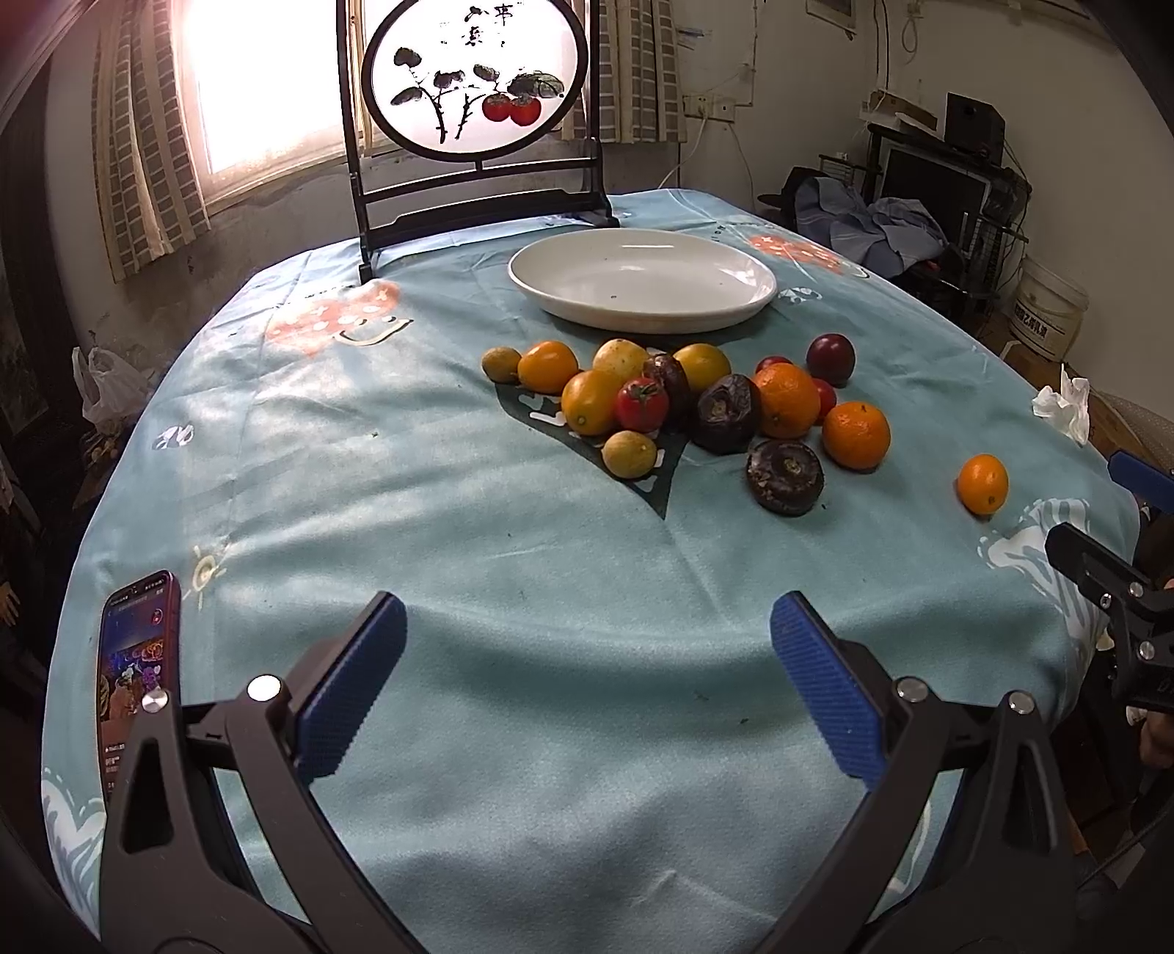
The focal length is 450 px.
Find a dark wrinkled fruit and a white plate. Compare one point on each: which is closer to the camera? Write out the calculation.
Dark wrinkled fruit: pixel (727, 415), depth ≈ 24.0 cm
White plate: pixel (613, 279), depth ≈ 43.2 cm
Compare the depths: 24.0 < 43.2
Answer: dark wrinkled fruit
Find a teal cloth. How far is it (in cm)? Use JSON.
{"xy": [588, 756], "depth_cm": 13.5}
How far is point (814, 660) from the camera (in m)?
0.082
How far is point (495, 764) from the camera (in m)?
0.133
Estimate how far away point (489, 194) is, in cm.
105.4
